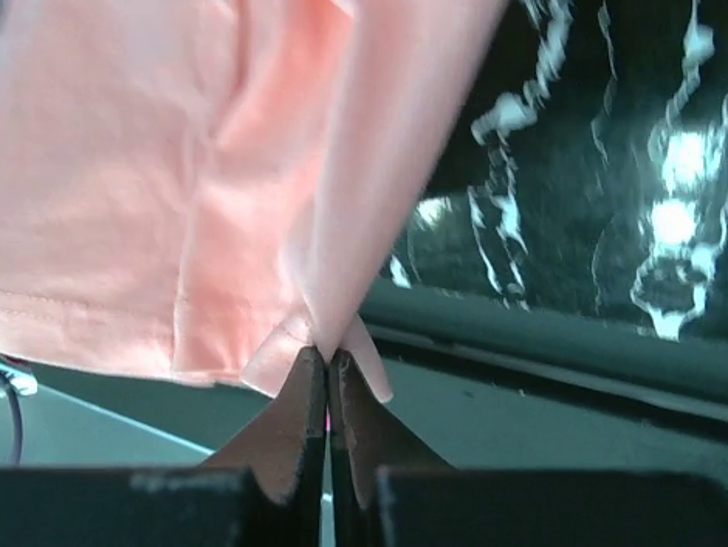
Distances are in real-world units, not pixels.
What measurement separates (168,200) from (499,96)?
0.405 ft

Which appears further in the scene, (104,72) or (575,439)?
(575,439)

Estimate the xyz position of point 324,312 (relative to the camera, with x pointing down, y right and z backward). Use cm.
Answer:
(0.9, -1.0, -14.6)

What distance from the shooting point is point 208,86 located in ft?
0.722

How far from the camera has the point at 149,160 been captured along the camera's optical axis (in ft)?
0.744

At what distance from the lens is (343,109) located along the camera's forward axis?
16.6cm

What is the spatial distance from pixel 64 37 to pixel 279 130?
0.355 feet

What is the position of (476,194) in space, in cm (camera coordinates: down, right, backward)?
(-2.9, 4.2, -22.9)

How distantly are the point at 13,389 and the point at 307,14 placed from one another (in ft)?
1.495

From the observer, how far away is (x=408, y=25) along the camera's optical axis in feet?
0.554

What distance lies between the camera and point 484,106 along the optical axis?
0.693 ft

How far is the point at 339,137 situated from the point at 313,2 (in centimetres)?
6.2

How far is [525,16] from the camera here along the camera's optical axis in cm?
19.1

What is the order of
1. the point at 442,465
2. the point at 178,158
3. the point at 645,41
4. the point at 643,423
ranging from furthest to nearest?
the point at 643,423 > the point at 178,158 > the point at 645,41 > the point at 442,465

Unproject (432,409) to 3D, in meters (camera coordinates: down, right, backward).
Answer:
(0.066, 0.033, -0.294)

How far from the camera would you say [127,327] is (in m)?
0.214

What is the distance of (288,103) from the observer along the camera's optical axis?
206mm

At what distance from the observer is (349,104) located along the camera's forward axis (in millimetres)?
166

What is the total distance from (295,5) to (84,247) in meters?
0.115

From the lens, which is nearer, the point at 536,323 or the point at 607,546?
the point at 607,546

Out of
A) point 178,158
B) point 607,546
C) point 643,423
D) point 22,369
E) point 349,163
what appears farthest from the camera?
point 22,369

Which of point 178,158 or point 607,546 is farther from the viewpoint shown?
point 178,158

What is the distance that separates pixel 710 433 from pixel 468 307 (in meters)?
0.104
